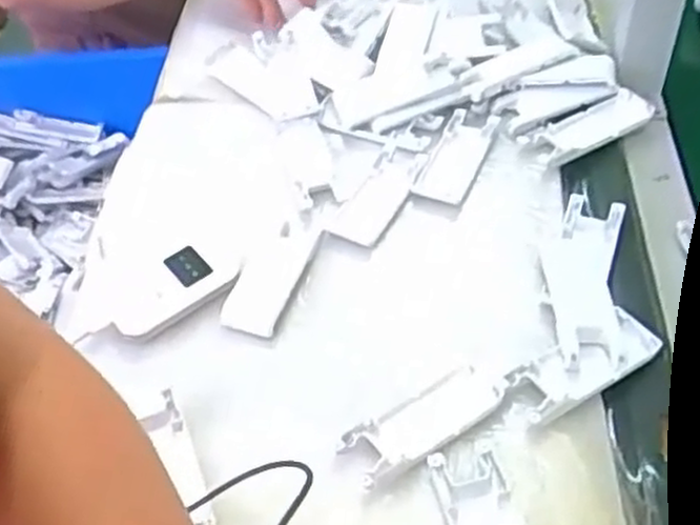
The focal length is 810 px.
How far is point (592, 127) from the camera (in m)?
0.667
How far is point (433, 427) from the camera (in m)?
0.488
